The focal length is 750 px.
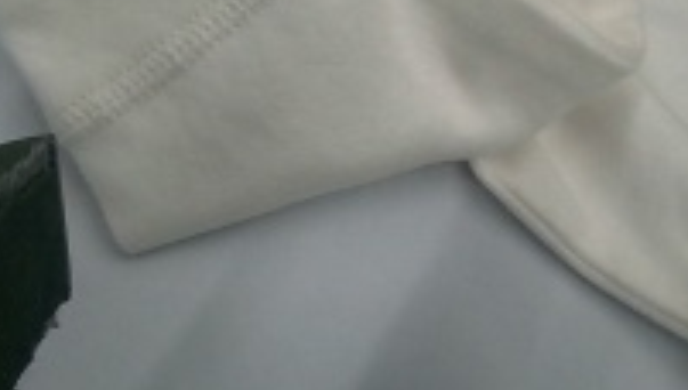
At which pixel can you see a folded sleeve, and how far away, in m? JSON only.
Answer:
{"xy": [313, 35], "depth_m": 0.133}

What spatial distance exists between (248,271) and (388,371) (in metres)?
0.031

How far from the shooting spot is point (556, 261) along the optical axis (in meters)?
0.152

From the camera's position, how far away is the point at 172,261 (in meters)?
0.139

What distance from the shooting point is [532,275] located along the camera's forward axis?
0.149 metres

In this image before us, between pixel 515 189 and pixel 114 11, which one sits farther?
pixel 515 189

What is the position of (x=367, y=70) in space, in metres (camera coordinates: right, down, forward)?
(0.004, -0.023, 0.136)

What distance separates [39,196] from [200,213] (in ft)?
0.184

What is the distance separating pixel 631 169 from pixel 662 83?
0.028m

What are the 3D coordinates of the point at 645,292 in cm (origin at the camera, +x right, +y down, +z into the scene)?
(6.0, 1.9, 15.2)

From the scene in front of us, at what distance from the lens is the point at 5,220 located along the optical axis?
0.075m

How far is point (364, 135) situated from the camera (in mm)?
139

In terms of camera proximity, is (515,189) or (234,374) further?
(515,189)

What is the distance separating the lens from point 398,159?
5.63 inches

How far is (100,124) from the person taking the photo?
0.436 feet

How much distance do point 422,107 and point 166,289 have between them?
5.8 cm

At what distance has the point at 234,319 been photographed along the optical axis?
0.136 m
